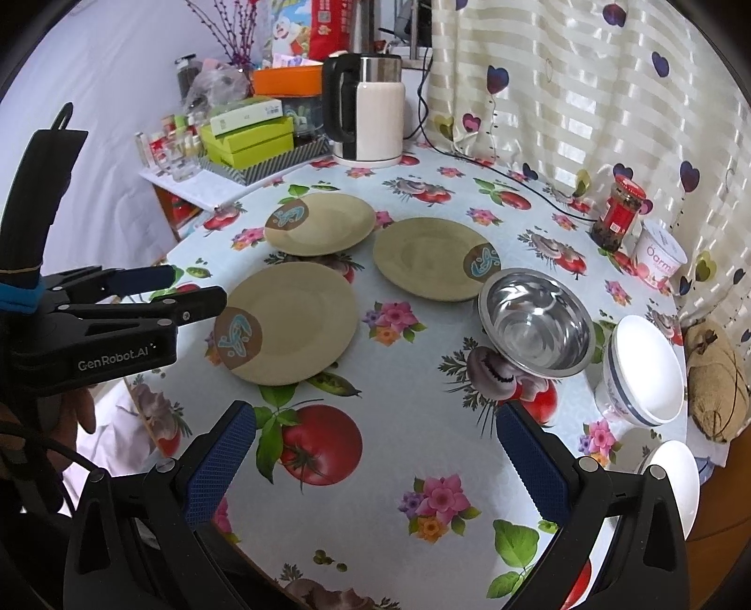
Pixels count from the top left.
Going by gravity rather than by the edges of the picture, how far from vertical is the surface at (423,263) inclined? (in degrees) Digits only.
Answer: 84
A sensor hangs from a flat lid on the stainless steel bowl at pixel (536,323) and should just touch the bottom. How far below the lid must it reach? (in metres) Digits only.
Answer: 0.038
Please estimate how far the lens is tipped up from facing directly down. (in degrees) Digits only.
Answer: 40
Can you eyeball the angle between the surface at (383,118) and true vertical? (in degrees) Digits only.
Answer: 1
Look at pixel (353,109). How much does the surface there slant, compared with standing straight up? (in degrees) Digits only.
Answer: 2
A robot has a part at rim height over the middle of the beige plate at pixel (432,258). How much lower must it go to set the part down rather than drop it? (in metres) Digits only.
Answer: 0.012
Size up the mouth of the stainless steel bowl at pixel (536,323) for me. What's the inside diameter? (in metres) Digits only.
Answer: 0.114
